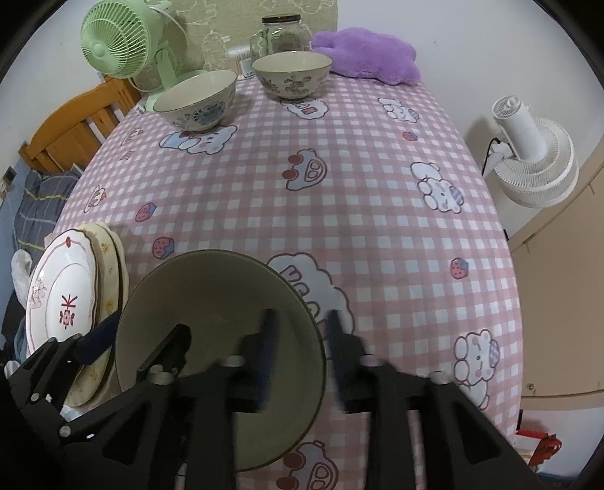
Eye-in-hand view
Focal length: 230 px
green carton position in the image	not in the image
pink checked tablecloth visible	Y
